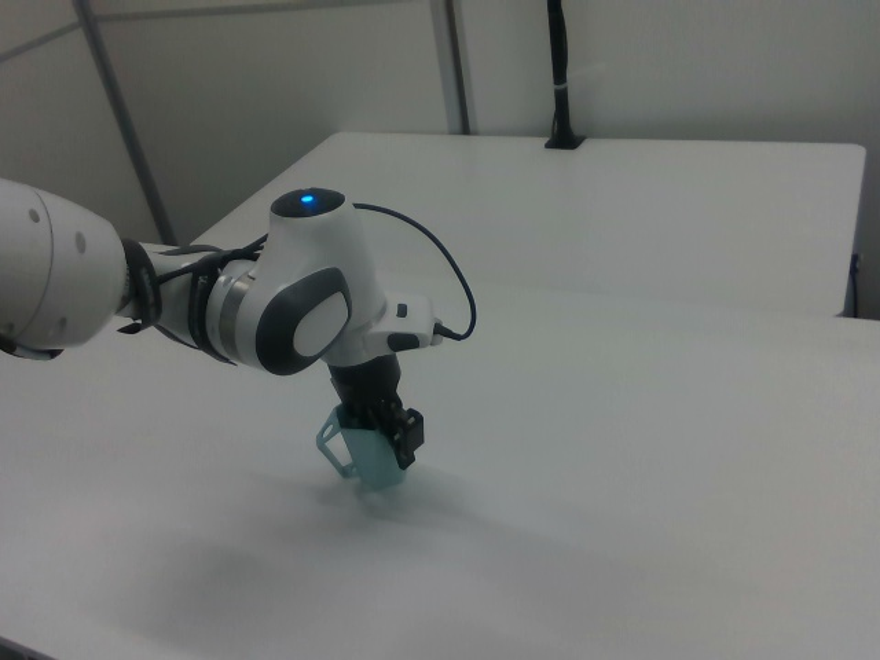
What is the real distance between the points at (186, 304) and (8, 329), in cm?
24.3
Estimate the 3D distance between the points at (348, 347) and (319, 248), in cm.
12.2
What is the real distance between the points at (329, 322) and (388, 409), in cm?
17.8
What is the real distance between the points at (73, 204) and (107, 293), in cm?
6.4
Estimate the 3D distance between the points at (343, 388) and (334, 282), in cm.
16.5
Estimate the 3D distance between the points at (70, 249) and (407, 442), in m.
0.459
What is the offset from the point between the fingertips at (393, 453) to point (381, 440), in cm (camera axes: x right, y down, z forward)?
-1.6, -1.3, 1.4
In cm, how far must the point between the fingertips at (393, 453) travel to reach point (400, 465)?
3.3
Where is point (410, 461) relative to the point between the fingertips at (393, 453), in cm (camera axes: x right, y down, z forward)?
2.1, 0.5, -3.0
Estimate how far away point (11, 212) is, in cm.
50.8
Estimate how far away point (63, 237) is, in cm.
53.1
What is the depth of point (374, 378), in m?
0.873
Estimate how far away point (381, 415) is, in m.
0.919
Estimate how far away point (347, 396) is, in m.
0.890
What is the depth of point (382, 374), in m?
0.876
